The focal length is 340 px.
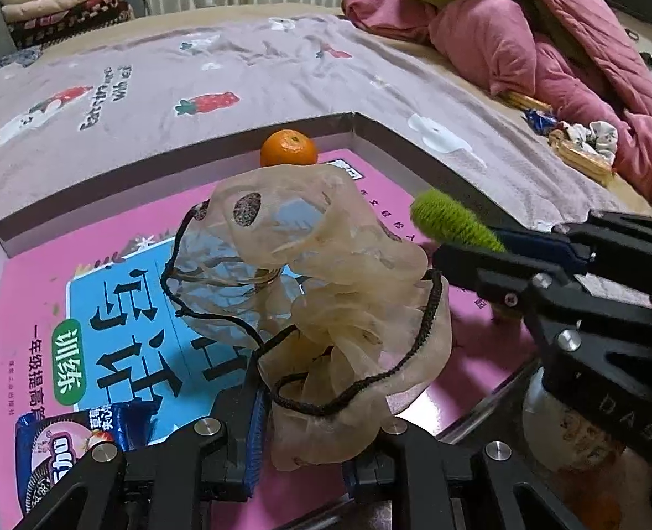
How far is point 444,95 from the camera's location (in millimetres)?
404

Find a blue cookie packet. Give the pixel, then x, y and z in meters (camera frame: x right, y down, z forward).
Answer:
(81, 441), at (-0.081, 0.059, 0.081)

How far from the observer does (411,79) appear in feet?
1.457

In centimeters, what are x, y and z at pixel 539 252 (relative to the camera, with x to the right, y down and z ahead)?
(8.7, -0.5, 11.9)

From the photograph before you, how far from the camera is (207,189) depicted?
22.2cm

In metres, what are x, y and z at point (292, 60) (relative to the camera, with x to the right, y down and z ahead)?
(-0.046, -0.318, 0.462)

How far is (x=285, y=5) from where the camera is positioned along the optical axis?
1113 millimetres

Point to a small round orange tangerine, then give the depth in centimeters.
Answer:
(288, 148), 21.2 centimeters

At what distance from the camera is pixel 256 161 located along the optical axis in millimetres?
241

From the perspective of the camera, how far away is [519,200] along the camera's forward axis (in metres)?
0.262

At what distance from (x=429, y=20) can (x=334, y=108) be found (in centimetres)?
61.1

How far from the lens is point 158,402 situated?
120 millimetres

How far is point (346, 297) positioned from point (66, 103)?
50.7 centimetres

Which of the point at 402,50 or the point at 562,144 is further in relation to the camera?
the point at 402,50

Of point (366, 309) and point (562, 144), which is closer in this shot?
point (366, 309)

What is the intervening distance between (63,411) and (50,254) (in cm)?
11.7

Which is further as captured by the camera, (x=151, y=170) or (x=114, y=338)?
(x=151, y=170)

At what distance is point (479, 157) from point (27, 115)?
23.07 inches

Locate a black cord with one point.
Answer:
[423, 333]

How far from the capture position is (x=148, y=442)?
0.106 m
